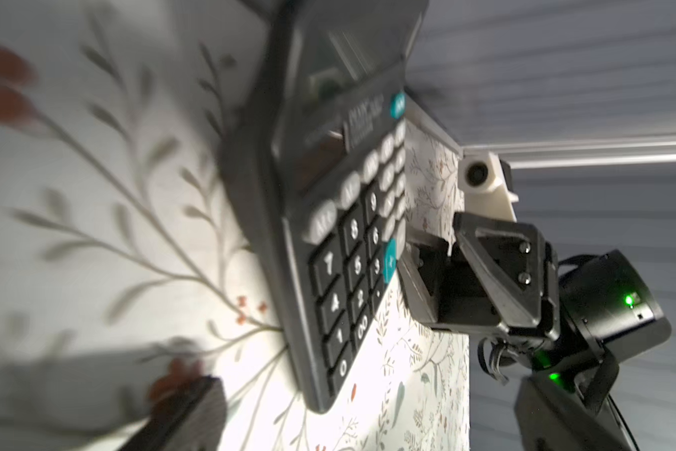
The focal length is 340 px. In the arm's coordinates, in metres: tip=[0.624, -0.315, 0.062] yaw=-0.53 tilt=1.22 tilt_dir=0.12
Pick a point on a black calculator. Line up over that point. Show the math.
Black calculator: at (338, 240)
Where the gripper would land: (251, 370)
Error right in the picture ≈ 0.019 m
Error up in the picture ≈ 0.040 m
Picture right, in the arm's axes = (cos(yaw), sin(yaw)) = (cos(-0.53), sin(-0.53)) = (0.863, -0.506)
Picture up, in the arm's axes = (-sin(yaw), cos(yaw)) = (0.506, 0.863)
Move = error right · picture right + error up · picture up = 0.019 · (0.863, -0.506) + 0.040 · (0.506, 0.863) = (0.037, 0.025) m
New position = tip + move = (0.624, -0.315) + (0.037, 0.025) = (0.661, -0.290) m
Distance to move = √(0.037² + 0.025²) = 0.045 m
Lined up before the move (within 0.02 m)? 0.045 ≥ 0.02, so no
